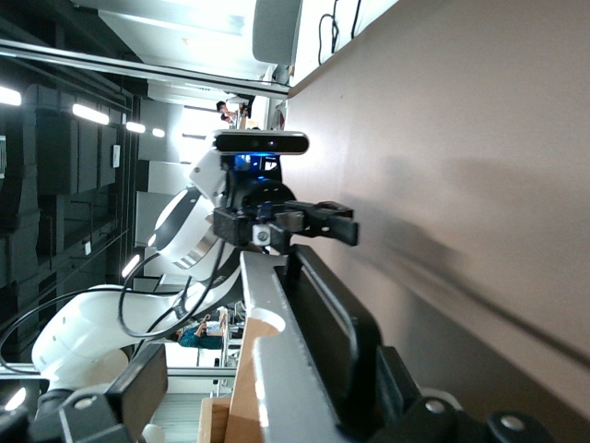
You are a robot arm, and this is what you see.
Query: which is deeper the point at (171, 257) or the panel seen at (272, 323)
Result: The point at (171, 257)
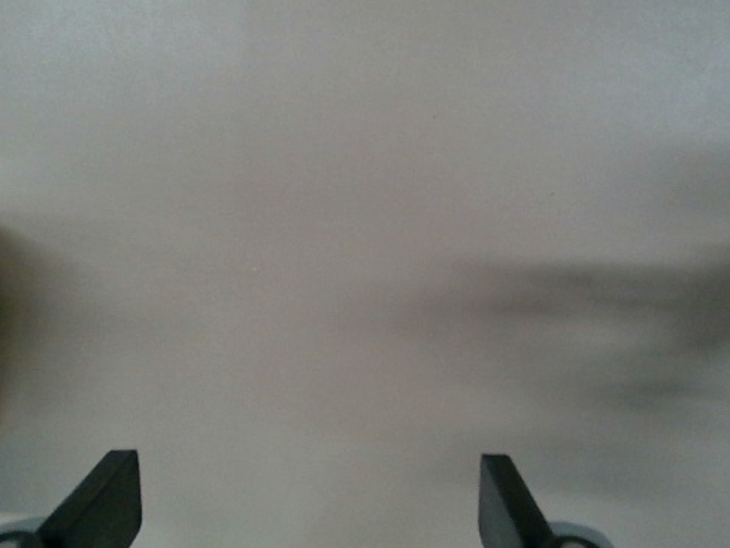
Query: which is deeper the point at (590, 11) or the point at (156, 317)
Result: The point at (156, 317)
